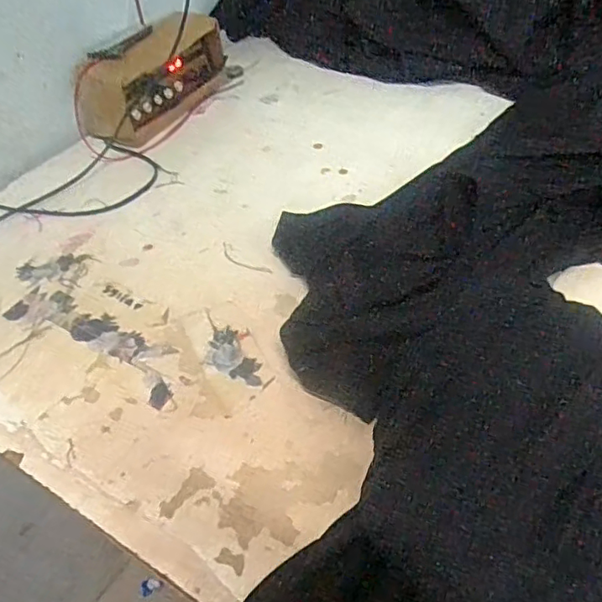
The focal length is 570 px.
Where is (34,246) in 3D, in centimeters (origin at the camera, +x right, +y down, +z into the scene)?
(-25.0, -5.1, 53.7)

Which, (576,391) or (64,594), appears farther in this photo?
(64,594)

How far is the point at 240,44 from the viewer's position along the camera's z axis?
82.7 cm

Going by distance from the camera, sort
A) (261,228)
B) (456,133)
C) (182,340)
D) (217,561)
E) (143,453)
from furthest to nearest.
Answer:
(456,133) → (261,228) → (182,340) → (143,453) → (217,561)

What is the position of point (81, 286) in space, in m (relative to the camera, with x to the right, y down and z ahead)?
(-0.193, -0.012, 0.500)

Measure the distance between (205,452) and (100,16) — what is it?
0.528m

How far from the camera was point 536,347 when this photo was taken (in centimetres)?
36.0

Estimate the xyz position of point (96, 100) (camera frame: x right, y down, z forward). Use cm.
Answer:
(-22.0, -21.5, 61.7)

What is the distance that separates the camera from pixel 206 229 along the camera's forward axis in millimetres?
540

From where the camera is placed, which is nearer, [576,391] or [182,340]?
[576,391]

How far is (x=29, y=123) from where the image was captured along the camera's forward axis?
0.626m

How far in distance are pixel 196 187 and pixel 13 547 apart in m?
0.631

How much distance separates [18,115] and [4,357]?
0.298m

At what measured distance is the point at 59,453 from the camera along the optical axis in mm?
387

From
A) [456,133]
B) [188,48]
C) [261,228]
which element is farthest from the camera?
[188,48]

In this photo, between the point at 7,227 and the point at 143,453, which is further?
the point at 7,227

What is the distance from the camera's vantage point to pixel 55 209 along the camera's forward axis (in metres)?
0.578

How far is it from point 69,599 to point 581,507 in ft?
3.105

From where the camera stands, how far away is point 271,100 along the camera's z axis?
27.57 inches

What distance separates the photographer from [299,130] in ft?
2.116

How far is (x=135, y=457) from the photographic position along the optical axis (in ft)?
1.248

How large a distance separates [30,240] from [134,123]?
18.0 centimetres

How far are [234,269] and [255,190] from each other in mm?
117
